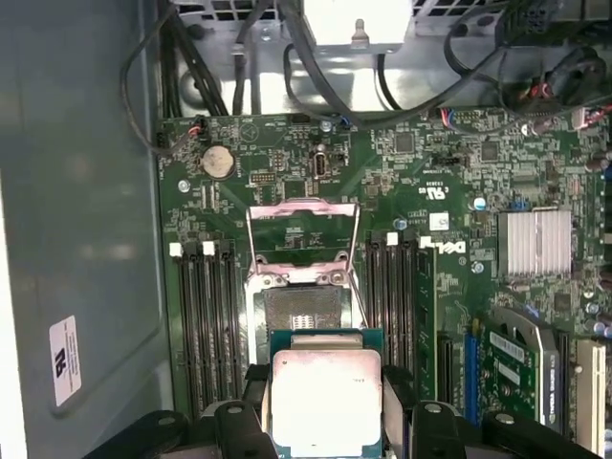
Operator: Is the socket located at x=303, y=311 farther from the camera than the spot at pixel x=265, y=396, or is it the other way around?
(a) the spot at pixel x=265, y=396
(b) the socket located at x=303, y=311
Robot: (b) the socket located at x=303, y=311
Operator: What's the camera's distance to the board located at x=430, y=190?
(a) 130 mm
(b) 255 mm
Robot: (b) 255 mm
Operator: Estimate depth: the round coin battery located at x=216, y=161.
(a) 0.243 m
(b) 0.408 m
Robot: (a) 0.243 m
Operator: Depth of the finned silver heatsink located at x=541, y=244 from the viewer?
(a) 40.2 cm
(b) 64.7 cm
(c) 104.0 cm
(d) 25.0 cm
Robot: (d) 25.0 cm
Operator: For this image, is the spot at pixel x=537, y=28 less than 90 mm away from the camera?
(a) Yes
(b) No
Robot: (b) No
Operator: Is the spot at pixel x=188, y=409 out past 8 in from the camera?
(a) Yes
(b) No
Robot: (a) Yes
